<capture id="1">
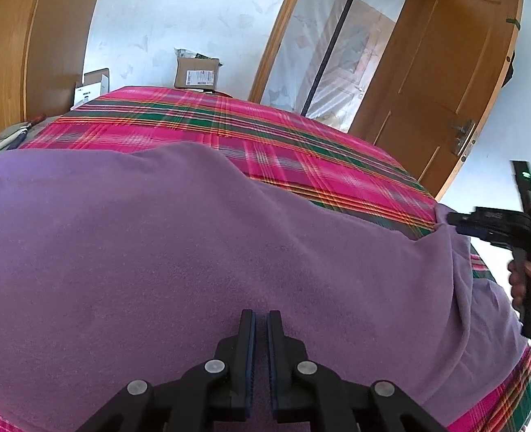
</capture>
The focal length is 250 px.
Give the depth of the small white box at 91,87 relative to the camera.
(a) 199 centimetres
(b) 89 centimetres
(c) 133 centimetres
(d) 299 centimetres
b
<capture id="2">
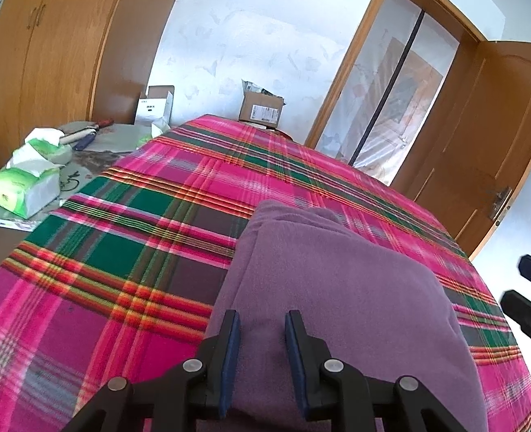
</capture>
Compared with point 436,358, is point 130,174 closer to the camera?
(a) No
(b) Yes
a
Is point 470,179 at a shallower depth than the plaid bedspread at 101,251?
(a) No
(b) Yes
a
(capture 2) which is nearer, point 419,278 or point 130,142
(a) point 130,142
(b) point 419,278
b
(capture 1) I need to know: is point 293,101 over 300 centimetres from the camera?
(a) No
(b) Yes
a
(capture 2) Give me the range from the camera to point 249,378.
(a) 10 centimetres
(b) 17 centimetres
a
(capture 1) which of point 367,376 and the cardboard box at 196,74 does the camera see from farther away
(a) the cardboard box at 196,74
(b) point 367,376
a
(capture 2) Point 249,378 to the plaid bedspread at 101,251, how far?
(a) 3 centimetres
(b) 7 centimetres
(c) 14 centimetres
c
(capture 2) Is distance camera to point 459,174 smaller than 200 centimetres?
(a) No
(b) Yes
b
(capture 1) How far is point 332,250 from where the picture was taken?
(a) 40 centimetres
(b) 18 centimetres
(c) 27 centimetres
b
